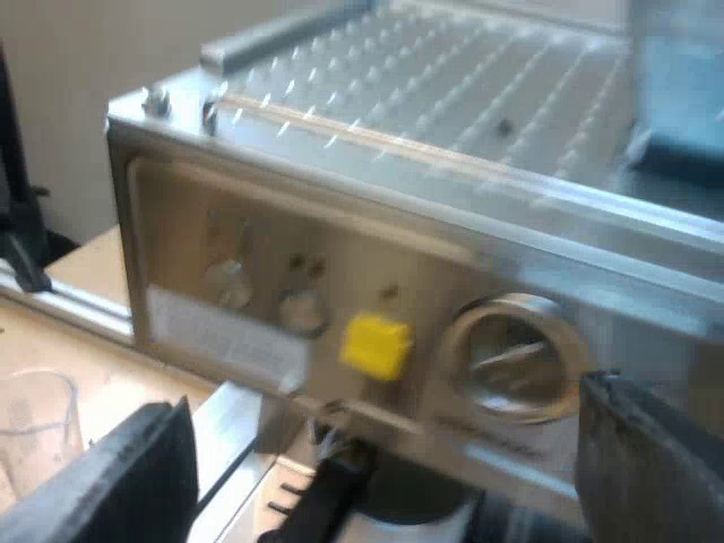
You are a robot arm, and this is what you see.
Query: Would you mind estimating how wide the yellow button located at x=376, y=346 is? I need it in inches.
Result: 0.9 inches
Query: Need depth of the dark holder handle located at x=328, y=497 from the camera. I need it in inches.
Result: 11.4 inches
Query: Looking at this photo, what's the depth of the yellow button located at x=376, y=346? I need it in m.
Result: 0.235 metres
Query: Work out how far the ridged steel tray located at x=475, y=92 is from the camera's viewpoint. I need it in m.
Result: 0.306 metres
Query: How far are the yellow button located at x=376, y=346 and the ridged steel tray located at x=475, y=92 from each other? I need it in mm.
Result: 135 millimetres
